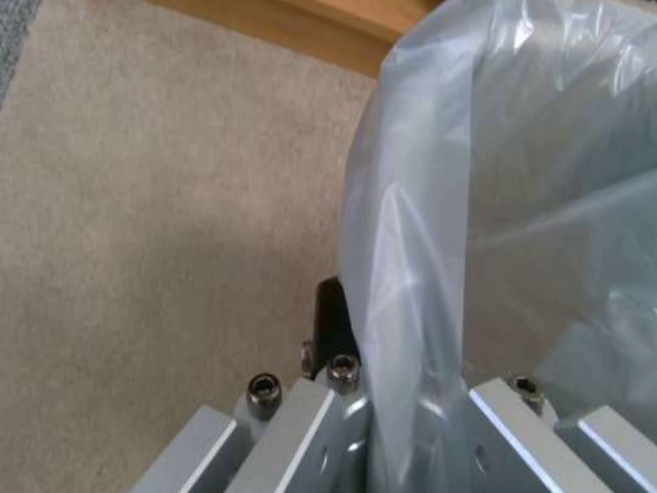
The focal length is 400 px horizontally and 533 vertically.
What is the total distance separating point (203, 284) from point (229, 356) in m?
0.052

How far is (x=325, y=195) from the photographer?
1.337 ft

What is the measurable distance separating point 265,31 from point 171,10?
98 mm

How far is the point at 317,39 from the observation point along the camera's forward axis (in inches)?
17.19

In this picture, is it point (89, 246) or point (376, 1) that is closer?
point (89, 246)

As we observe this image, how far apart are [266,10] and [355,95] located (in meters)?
0.118

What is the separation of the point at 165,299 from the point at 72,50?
20.8 cm

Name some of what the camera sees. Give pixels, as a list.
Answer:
- garbage bag [508,171]

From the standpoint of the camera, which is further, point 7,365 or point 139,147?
point 139,147

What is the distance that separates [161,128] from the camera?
1.236 feet

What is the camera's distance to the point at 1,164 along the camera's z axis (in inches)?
12.85

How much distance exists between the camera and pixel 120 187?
0.347 meters

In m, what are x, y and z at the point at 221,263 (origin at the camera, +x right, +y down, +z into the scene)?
(-0.095, 0.011, 0.353)

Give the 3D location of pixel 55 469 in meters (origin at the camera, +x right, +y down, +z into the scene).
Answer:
(-0.189, 0.116, 0.269)

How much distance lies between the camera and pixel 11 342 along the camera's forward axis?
0.937 ft

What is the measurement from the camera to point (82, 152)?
1.142ft

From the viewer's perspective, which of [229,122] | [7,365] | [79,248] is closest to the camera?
[7,365]

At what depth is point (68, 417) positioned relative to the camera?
28.1cm
